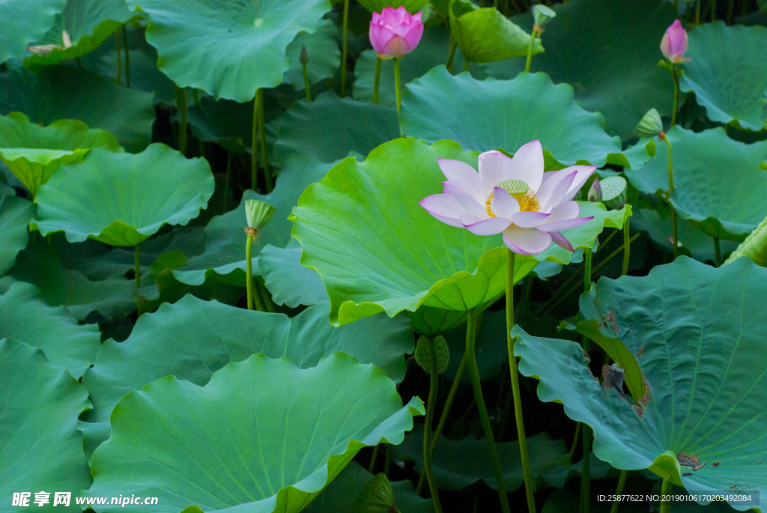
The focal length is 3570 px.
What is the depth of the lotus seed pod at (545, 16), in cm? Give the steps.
Opposite edges: (533, 14), (556, 14)
Actual span: about 3.6 cm
Span in pixels = 556 - 533 = 23 px
Distance from the camera = focal length * actual span / span in pixels = 3570 * 3.6 / 23 = 558.8 cm
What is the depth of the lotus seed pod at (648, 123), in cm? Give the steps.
Opposite edges: (651, 108), (651, 137)
Actual span: about 4.4 cm
Span in pixels = 137 - 108 = 29 px
Distance from the camera = focal length * actual span / span in pixels = 3570 * 4.4 / 29 = 541.7 cm
